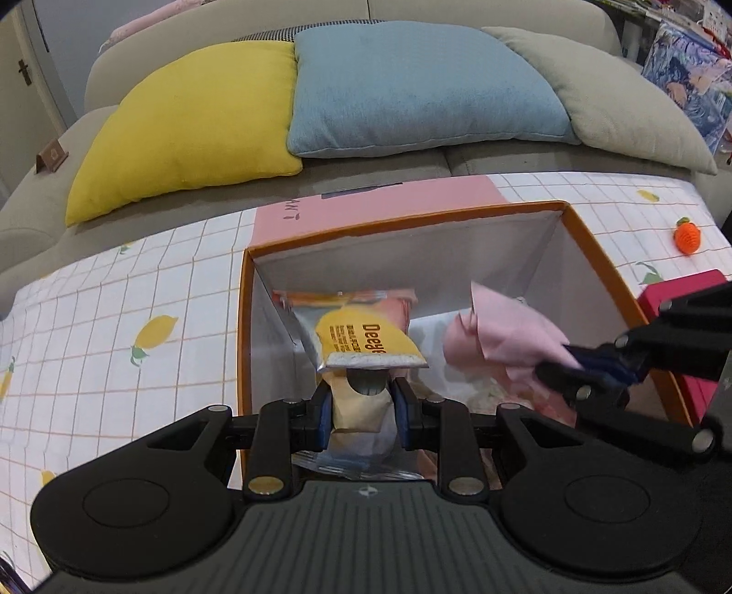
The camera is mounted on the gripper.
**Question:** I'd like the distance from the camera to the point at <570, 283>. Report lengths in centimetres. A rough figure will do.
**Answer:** Looks like 21 centimetres.

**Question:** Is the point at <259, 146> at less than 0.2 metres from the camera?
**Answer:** No

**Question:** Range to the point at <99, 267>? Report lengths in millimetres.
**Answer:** Approximately 360 millimetres.

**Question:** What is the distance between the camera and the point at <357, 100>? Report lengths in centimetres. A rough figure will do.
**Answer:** The point at <357, 100> sits about 37 centimetres away.

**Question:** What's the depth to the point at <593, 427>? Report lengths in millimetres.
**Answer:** Approximately 98 millimetres.

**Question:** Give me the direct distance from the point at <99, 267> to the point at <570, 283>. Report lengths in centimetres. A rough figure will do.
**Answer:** It's about 53 centimetres.

